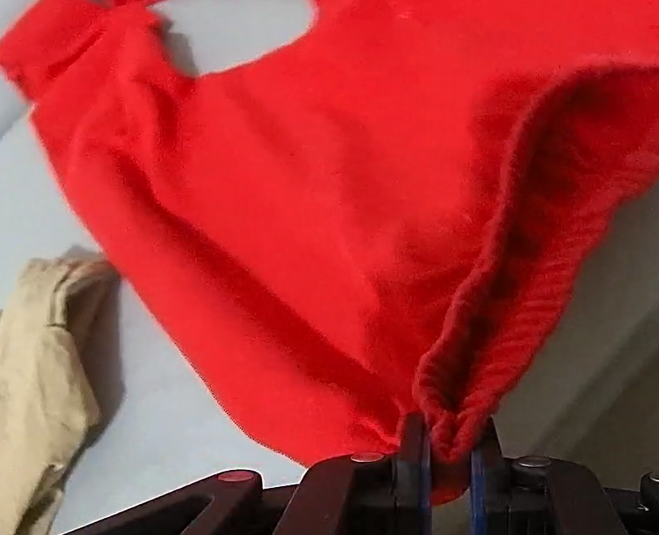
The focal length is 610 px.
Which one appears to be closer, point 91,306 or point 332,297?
point 332,297

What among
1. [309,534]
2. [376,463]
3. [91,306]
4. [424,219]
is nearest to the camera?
[309,534]

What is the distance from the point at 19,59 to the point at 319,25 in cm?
33.4

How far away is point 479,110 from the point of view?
248 mm

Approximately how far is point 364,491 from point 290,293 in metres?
0.151

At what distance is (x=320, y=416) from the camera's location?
0.207 m

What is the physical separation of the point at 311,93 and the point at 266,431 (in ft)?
0.578

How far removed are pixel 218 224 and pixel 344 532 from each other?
22.0 cm

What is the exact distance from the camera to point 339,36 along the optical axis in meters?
0.323

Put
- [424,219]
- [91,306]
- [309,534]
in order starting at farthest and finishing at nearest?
[91,306]
[424,219]
[309,534]

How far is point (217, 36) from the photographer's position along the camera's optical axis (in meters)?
0.390

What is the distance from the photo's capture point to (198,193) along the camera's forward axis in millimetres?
304

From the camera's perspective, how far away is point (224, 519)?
8.5 cm

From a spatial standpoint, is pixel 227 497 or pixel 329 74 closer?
pixel 227 497

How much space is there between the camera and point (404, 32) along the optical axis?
0.990ft

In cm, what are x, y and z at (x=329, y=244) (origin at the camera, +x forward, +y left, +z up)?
(24.8, 0.0, 1.0)

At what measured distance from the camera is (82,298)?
308 mm

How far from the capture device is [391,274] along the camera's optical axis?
0.727 ft

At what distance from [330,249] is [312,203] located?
0.089 feet

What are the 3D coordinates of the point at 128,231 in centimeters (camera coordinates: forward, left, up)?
(30.2, 10.5, 1.9)

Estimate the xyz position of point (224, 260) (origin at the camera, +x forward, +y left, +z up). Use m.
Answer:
(0.275, 0.049, 0.003)

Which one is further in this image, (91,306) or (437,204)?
(91,306)

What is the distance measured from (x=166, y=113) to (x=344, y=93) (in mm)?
114
